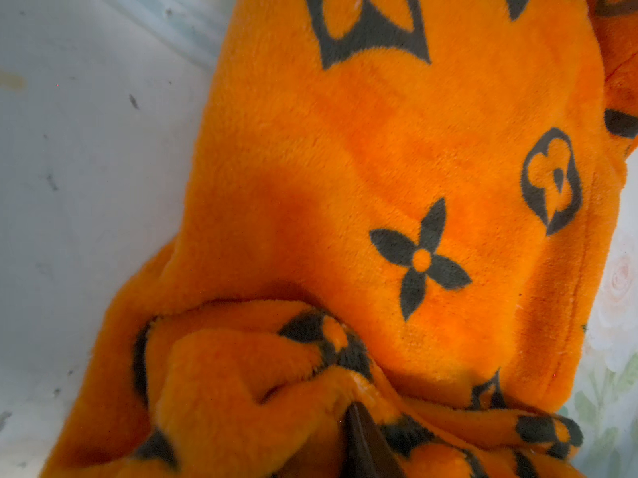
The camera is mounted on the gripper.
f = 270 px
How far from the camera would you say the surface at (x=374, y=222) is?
About 99 mm.

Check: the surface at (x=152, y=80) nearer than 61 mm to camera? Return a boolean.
false

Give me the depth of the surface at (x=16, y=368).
Its depth is about 75 mm.

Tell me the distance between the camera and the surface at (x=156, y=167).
Depth: 86 mm.

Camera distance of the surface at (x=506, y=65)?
Looks like 114 mm.

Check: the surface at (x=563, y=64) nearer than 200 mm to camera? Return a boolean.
true

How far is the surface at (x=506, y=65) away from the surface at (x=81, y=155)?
Close to 157 mm.

